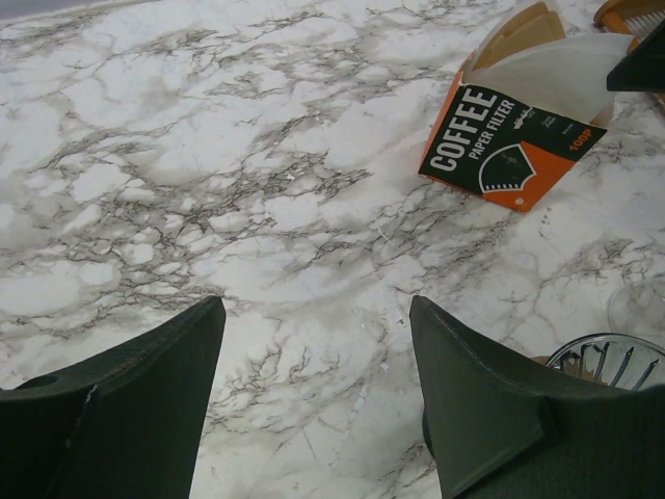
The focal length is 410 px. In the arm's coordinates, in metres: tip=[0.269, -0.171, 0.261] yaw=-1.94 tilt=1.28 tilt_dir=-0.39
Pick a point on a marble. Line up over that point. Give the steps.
Marble: pixel (197, 150)
Spot straight below the gripper: (304, 380)
Offset right in the picture ≈ -0.126 m
Offset up in the picture ≈ 0.244 m
Picture right, in the arm's axes = (cos(yaw), sin(yaw)) = (cos(-1.94), sin(-1.94)) = (-0.361, -0.933)
Picture up, in the arm's axes = (-sin(yaw), cos(yaw)) = (0.933, -0.361)
Move = offset right · picture right + offset up · picture up = -0.126 · (-0.361, -0.933) + 0.244 · (0.933, -0.361) = (0.273, 0.029) m
New position = tip + move = (0.269, -0.171) + (0.273, 0.029) = (0.542, -0.142) m
Distance to move = √(0.273² + 0.029²) = 0.275 m
Lined up already (within 0.02 m)? 0.275 ≥ 0.02, so no
